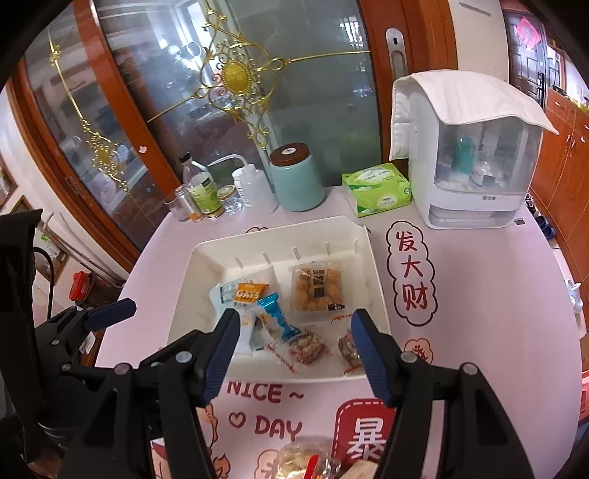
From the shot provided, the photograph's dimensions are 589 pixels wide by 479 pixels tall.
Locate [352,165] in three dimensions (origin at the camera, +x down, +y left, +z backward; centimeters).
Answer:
(-23.3, -15.2, -54.8)

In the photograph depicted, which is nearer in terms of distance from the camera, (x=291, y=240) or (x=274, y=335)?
(x=274, y=335)

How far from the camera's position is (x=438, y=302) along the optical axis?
309 mm

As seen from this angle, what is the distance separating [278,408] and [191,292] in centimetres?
24.6

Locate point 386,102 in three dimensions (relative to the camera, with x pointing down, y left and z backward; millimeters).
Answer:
(-328, -199, -378)

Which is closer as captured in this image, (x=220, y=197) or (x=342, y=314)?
(x=342, y=314)

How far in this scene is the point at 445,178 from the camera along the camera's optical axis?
313 millimetres

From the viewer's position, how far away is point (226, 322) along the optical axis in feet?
0.329

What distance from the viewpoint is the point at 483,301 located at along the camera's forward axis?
27.8 centimetres

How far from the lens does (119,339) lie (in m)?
0.422

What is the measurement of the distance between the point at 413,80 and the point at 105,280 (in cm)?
185.9

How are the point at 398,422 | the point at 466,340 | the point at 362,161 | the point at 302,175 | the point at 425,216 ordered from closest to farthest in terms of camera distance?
the point at 398,422 < the point at 466,340 < the point at 425,216 < the point at 302,175 < the point at 362,161

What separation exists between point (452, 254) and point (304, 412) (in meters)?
0.373

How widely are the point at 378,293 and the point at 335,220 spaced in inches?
5.78

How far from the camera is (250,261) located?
44.4cm

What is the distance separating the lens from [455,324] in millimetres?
277

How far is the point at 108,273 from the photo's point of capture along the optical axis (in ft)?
3.995
